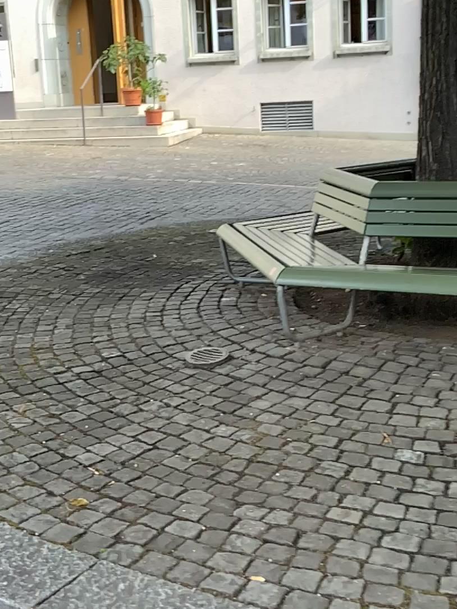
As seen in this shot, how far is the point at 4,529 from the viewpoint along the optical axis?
2.60 metres

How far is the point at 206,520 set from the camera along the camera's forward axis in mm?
2641

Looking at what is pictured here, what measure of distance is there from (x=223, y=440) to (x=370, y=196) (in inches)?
68.4

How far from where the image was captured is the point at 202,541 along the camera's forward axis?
2.52 meters

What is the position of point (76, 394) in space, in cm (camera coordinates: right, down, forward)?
(-63, 37, 371)

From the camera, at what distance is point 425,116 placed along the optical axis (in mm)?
4623

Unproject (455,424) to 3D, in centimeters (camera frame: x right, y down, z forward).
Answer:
(81, 42, 326)

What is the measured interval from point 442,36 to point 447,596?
3.03 metres

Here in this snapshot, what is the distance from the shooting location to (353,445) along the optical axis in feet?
10.3

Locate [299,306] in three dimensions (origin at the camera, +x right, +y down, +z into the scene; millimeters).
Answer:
(377, 8, 4782)

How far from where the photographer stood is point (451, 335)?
4.22m

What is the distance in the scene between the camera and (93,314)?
191 inches

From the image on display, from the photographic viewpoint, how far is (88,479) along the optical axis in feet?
9.60

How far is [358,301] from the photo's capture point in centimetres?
476
